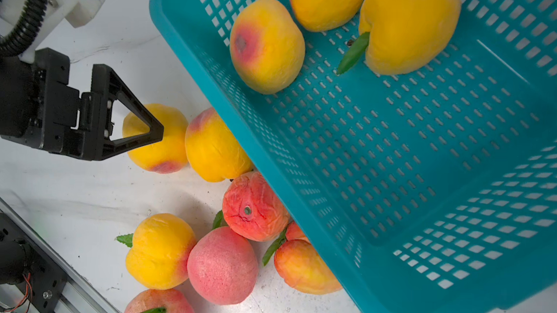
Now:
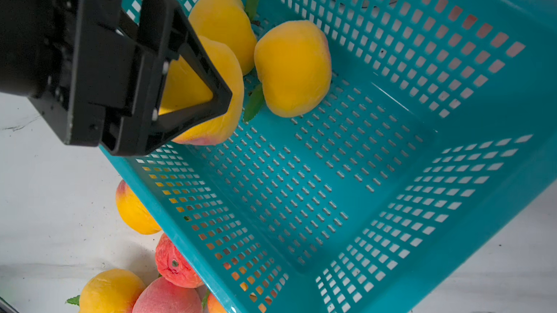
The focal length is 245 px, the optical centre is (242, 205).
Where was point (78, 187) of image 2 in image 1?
hidden
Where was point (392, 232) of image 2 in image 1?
[511, 207]
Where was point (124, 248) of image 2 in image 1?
[174, 198]
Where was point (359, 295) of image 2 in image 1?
[478, 263]
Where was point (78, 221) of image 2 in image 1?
[127, 164]
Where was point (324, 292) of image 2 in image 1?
[413, 263]
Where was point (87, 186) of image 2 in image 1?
hidden
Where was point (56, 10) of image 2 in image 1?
moved
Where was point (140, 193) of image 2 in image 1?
[232, 124]
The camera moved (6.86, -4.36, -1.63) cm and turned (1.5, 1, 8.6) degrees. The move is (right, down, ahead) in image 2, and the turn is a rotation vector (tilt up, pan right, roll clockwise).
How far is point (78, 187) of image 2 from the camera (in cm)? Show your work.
Match in image 1: hidden, so can't triangulate
Depth by eye ≈ 37.8 cm
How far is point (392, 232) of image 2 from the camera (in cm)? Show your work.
Match in image 1: (511, 207)
Lens distortion: small
With the camera's turn undone = (511, 207) rotated by (-1.5, -1, -8.6) degrees = (499, 174)
Disparity in x = 499 - 392 = 107 px
Pixels from centre = 499 - 242 = 257 px
Depth = (focal length · move right - pixels from centre · move ahead) / disparity = (245 · 6.86 - 257 · (-1.63)) / 107 = (1680.7 - (-418.91)) / 107 = 2099.61 / 107 = 19.6 cm
